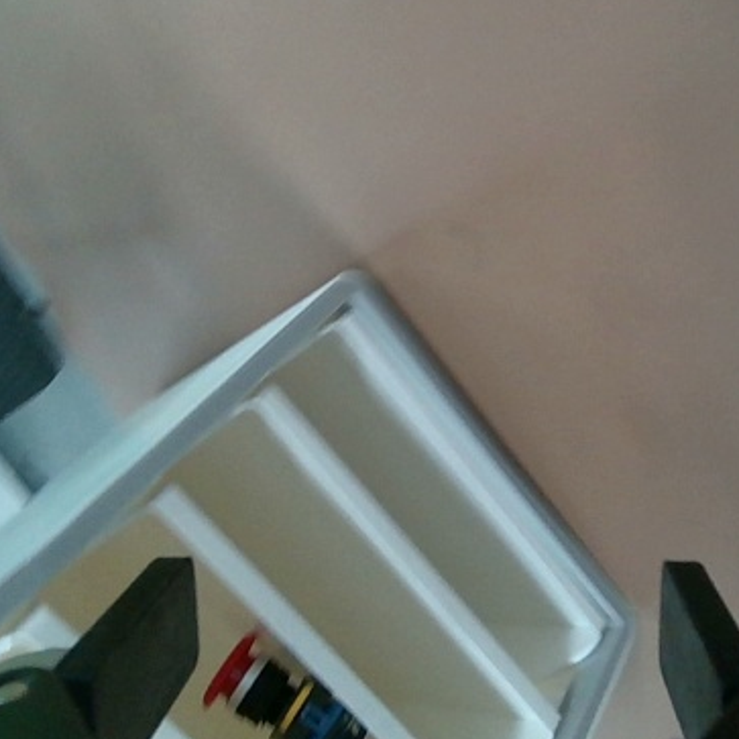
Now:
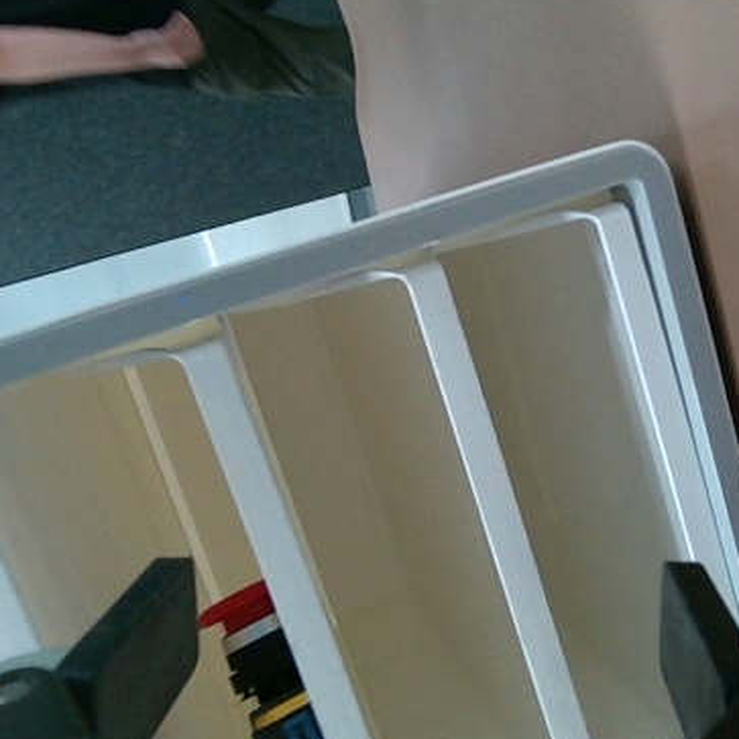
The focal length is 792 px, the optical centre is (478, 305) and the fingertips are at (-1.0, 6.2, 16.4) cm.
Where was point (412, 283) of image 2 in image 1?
[265, 406]
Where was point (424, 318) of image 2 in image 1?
[287, 427]
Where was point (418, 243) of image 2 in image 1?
[263, 373]
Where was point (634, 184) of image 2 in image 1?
[356, 297]
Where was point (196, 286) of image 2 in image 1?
[158, 447]
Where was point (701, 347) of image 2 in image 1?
[443, 383]
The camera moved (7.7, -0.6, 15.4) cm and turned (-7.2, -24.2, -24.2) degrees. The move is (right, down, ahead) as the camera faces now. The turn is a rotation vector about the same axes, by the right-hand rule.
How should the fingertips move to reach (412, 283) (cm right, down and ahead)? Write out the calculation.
In image 1: (265, 406)
Lens distortion: small
With the camera's turn undone = (265, 406) rotated by (7.2, 24.2, 24.2) degrees = (595, 282)
Parallax in x = 595 - 412 = 183 px
Pixels from centre = 595 - 478 = 117 px
Depth = (focal length * move right - pixels from centre * move ahead) / parallax = (792 * 7.7 - 117 * 15.4) / 183 = (6098.4 - 1801.8) / 183 = 4296.6 / 183 = 23.5 cm
Right of the camera = (x - centre x) * depth / focal length = (412 - 478) * 23.5 / 792 = -2.0 cm
Down from the camera = (y - centre y) * depth / focal length = (283 - 305) * 23.5 / 792 = -0.7 cm
Offset = (right, down, depth) - fingertips = (-2.0, -0.7, 23.5) - (-1.0, 6.2, 16.4) = (-1.0, -6.9, 7.1) cm
Would the fingertips close on that exact spot? no
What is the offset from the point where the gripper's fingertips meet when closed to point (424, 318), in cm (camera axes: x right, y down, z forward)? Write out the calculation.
In image 1: (287, 427)
Lens distortion: small
With the camera's turn undone = (287, 427) rotated by (7.2, 24.2, 24.2) degrees = (606, 310)
Parallax in x = 606 - 424 = 182 px
Pixels from centre = 606 - 478 = 128 px
Depth = (focal length * move right - pixels from centre * move ahead) / parallax = (792 * 7.7 - 128 * 15.4) / 182 = (6098.4 - 1971.2) / 182 = 4127.2 / 182 = 22.7 cm
Right of the camera = (x - centre x) * depth / focal length = (424 - 478) * 22.7 / 792 = -1.5 cm
Down from the camera = (y - centre y) * depth / focal length = (318 - 305) * 22.7 / 792 = 0.4 cm
Offset = (right, down, depth) - fingertips = (-1.5, 0.4, 22.7) - (-1.0, 6.2, 16.4) = (-0.5, -5.8, 6.3) cm
Would the fingertips close on that exact spot? no
